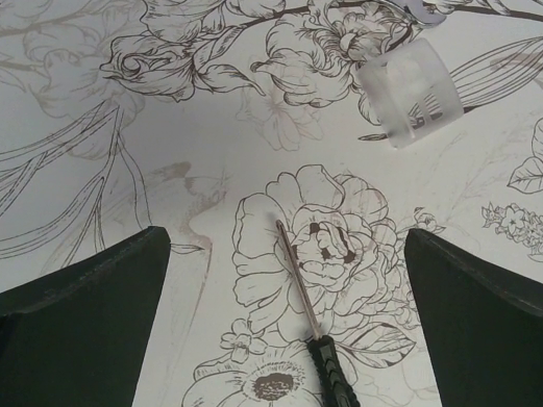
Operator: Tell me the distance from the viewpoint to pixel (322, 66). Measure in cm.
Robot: 26.1 centimetres
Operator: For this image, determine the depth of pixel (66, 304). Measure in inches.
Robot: 3.4 inches
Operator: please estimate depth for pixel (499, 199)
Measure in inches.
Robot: 11.1 inches
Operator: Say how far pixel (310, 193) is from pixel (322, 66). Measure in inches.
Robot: 3.3 inches
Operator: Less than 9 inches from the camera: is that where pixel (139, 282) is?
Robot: yes
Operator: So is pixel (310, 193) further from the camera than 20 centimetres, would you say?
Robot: yes
